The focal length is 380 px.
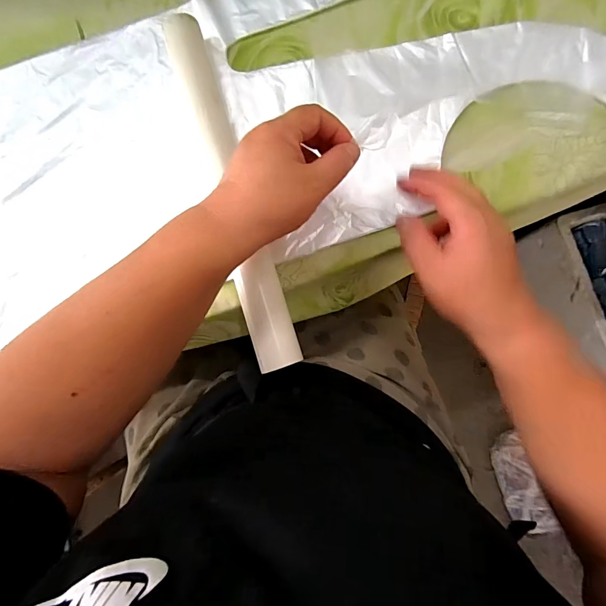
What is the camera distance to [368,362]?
0.437 m

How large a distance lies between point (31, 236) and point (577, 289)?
0.885 metres

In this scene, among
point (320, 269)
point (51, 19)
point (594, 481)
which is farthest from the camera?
point (51, 19)

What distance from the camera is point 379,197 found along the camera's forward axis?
368 mm

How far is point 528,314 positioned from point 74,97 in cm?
49.5

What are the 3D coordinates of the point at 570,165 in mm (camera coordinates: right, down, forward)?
(257, -133, 353)

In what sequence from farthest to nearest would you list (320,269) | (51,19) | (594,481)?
(51,19)
(320,269)
(594,481)

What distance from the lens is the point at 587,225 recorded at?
29.53 inches

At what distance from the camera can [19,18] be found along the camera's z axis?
0.418 metres

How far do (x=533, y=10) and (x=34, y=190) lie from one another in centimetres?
55.7

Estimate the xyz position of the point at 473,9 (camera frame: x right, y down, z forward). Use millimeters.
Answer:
(177, -305, 374)

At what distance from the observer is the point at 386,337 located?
1.496 feet

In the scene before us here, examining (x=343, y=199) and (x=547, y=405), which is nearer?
(x=547, y=405)

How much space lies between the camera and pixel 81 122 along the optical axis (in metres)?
0.398

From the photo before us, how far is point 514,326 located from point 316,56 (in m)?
0.330

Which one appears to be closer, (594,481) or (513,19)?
(594,481)

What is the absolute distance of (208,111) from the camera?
357 mm

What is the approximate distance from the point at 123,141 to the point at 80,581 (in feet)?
1.266

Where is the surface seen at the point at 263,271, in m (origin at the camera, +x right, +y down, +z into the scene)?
(-0.035, -0.029, 0.342)

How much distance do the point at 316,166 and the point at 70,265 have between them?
29.6 cm

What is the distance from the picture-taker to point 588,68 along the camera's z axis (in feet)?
1.172

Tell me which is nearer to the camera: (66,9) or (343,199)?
(343,199)

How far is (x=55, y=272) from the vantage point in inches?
15.62
